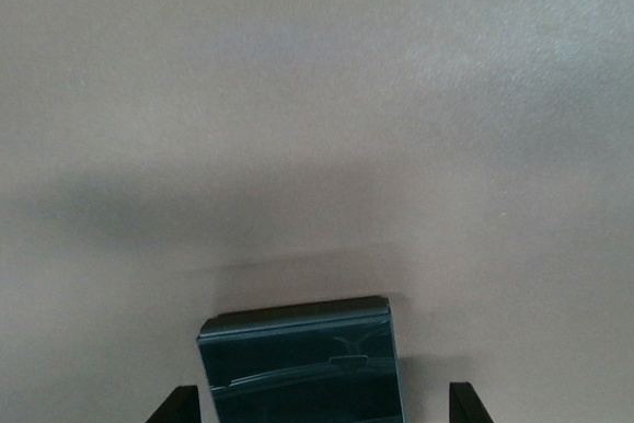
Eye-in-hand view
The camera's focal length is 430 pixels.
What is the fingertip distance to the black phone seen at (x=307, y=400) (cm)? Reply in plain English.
Straight-line range from the fingertips to the black phone seen at (x=307, y=400): 1.4 centimetres.

